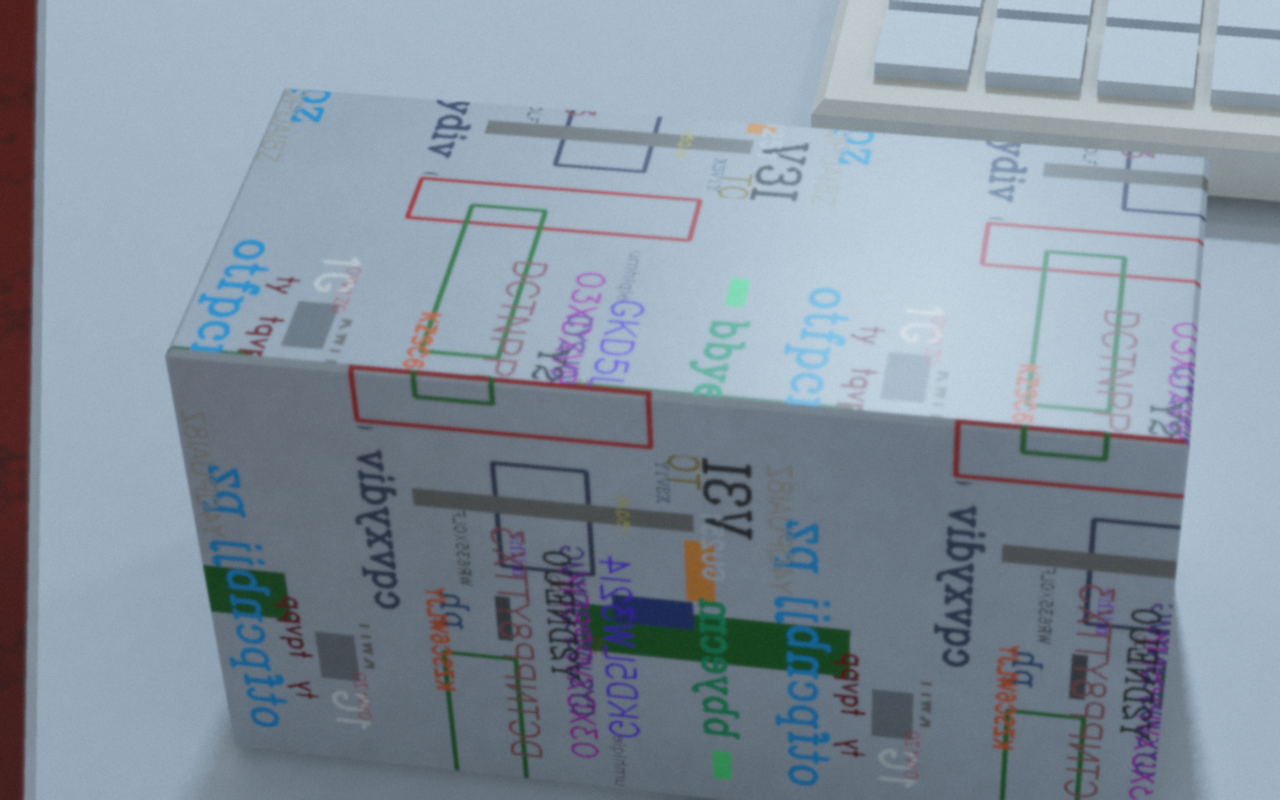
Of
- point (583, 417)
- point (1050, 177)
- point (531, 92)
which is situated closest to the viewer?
point (583, 417)

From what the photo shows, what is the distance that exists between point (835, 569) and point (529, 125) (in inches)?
3.04

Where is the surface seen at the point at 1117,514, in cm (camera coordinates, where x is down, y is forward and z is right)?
(1.4, 38.5, 5.9)

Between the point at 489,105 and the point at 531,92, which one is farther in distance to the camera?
the point at 531,92

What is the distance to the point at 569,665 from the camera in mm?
421

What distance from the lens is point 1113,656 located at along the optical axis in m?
0.402

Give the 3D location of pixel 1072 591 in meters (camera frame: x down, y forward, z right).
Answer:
(0.024, 0.395, 0.055)

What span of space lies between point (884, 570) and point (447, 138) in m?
0.086

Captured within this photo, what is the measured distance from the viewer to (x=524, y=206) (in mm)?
416

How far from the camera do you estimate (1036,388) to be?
1.261 feet

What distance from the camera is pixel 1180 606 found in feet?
1.507

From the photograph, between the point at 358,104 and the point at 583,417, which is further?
the point at 358,104

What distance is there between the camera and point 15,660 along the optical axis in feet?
4.452

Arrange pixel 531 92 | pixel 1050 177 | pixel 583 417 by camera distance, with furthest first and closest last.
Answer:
pixel 531 92
pixel 1050 177
pixel 583 417

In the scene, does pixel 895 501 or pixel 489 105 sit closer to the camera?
pixel 895 501

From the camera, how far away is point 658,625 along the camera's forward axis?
413 millimetres

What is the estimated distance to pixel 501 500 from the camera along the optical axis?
40.3 cm

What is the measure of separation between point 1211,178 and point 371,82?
0.151 meters

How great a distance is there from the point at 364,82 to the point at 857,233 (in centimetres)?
18.0

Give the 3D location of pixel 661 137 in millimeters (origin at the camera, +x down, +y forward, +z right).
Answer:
(-36, 426, 3)

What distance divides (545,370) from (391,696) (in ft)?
0.212

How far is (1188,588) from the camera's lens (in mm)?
462

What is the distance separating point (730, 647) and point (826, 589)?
0.059 ft
